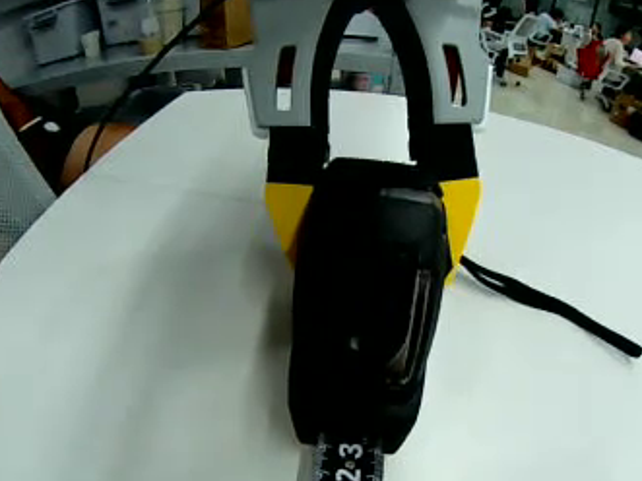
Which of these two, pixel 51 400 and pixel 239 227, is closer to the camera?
pixel 51 400

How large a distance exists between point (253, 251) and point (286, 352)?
76 millimetres

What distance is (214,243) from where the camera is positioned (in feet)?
0.80

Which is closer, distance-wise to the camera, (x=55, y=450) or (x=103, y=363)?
(x=55, y=450)

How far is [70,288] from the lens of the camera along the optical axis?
212 mm

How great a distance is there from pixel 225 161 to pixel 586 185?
33.8 cm

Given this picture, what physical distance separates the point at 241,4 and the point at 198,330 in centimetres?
97.1

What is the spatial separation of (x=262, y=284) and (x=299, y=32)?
126mm

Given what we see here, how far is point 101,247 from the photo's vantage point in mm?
242

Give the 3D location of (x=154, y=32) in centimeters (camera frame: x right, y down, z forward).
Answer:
(-46.3, -60.1, 97.6)

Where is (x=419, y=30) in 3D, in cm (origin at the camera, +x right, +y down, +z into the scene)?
(3.6, -8.4, 14.3)

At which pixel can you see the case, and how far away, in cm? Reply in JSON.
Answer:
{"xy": [369, 301], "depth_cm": 11.0}

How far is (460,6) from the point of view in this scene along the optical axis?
140 mm

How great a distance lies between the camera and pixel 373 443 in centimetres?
11.7

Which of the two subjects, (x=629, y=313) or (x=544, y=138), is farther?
(x=544, y=138)

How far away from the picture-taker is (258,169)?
0.32 m

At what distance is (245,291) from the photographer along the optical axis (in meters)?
0.21

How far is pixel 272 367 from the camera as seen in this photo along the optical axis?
0.17 metres
